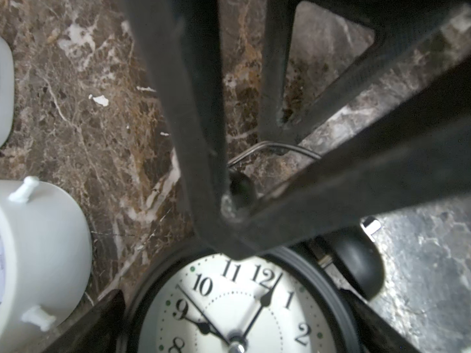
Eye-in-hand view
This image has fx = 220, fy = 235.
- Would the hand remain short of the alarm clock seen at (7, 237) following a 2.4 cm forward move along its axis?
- nope
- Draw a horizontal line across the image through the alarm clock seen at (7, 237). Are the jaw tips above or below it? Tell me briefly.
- In the image, the jaw tips are below the alarm clock seen at (7, 237).
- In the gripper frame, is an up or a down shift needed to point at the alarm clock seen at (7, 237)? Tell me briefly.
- Go up.
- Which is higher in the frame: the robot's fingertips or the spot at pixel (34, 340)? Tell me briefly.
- In the frame, the robot's fingertips appear higher than the spot at pixel (34, 340).
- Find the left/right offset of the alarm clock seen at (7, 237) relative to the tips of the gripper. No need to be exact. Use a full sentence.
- The lateral offset of the alarm clock seen at (7, 237) from the gripper fingertips is 4 in left.
